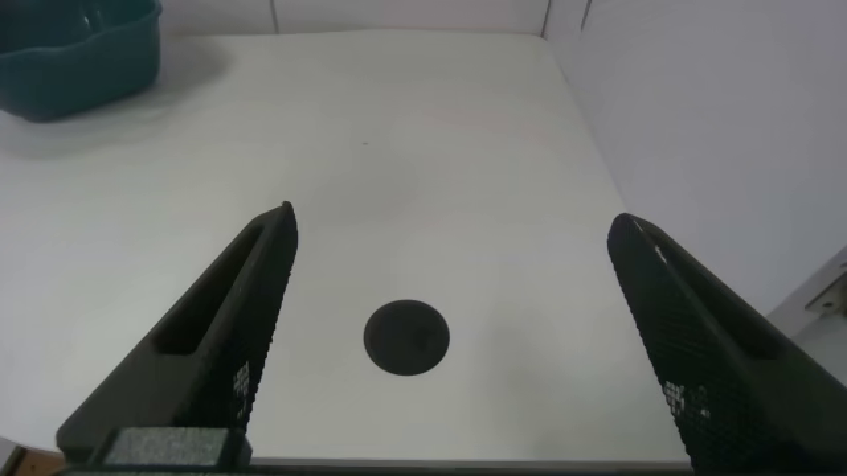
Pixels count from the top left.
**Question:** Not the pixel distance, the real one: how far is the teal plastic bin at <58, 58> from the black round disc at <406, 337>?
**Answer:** Approx. 41.5 centimeters.

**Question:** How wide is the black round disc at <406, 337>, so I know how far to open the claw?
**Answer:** Approx. 5.7 centimeters.

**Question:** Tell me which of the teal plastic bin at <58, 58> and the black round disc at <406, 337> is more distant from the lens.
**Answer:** The teal plastic bin.

